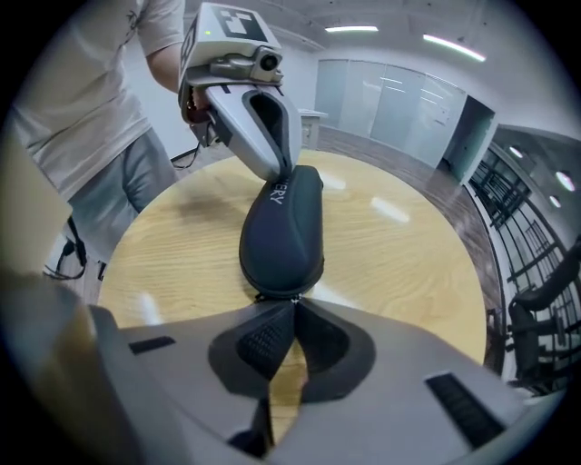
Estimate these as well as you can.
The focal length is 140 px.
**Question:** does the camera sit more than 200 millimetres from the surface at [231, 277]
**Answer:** No.

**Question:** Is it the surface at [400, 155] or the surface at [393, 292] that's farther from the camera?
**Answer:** surface at [400, 155]

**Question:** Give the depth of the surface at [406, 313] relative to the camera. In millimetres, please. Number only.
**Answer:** 101

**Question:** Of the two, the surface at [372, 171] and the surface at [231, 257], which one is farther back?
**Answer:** surface at [372, 171]

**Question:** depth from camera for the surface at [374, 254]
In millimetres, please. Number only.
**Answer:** 143

